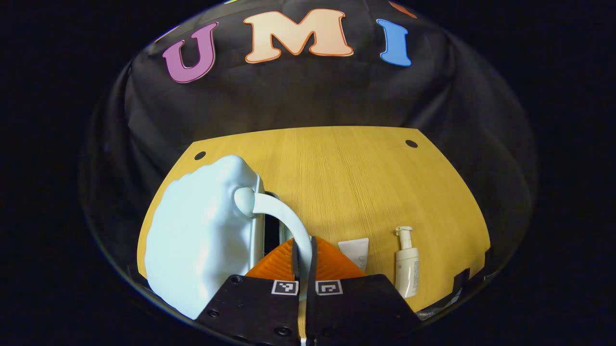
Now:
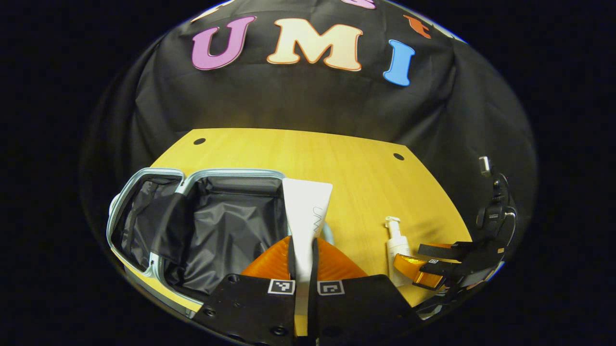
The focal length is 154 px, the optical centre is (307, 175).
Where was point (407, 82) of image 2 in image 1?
[408, 62]
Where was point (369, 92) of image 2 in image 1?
[369, 77]
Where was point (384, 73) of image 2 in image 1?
[381, 54]
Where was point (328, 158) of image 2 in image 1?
[334, 155]
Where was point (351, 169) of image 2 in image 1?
[359, 166]
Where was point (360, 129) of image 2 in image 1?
[365, 117]
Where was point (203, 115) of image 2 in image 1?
[200, 126]
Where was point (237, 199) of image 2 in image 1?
hidden
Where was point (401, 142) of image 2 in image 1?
[413, 125]
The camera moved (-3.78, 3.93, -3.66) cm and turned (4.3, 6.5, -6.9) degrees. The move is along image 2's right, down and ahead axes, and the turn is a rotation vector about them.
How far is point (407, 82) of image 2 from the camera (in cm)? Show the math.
Same point in image 1: (408, 62)
Lens distortion: too large to triangulate
Depth by eye ~ 44.1 cm
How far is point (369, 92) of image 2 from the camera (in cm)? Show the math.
Same point in image 1: (369, 77)
Lens distortion: too large to triangulate
Depth by eye ~ 51.0 cm
